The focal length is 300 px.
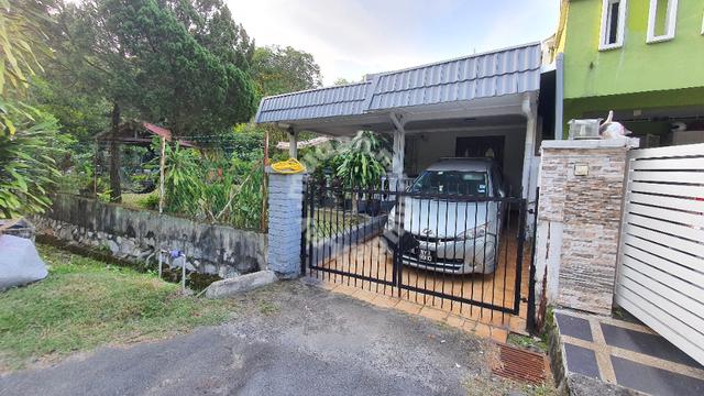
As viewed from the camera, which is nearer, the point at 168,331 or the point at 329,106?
the point at 168,331

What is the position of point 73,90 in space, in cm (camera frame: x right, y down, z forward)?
(-682, -262, 741)

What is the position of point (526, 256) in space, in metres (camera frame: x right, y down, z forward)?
(2.94, 0.99, 5.11)

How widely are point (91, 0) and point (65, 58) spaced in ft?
4.96

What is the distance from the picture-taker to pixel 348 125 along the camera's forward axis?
9.01 metres

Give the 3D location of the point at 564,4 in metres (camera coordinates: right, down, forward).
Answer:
(4.82, -4.37, 6.87)

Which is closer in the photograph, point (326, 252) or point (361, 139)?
point (326, 252)

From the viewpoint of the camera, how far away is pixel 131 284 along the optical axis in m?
3.88

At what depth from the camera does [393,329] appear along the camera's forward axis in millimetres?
3047

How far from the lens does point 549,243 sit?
2.99 metres

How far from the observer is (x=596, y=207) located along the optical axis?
111 inches

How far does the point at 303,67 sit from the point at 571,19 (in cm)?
1951

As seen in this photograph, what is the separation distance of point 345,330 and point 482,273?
6.60 ft

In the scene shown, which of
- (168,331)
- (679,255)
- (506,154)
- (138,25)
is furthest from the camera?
(506,154)

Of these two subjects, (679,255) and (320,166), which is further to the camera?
(320,166)

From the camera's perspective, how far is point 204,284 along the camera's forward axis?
5.11 meters

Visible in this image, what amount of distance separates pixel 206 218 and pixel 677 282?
240 inches

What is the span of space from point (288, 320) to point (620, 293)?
324cm

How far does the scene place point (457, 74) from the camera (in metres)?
5.49

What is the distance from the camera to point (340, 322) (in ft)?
10.4

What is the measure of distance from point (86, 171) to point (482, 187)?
9.02m

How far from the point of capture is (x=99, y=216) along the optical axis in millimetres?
6785

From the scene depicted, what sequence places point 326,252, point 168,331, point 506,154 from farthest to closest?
point 506,154
point 326,252
point 168,331
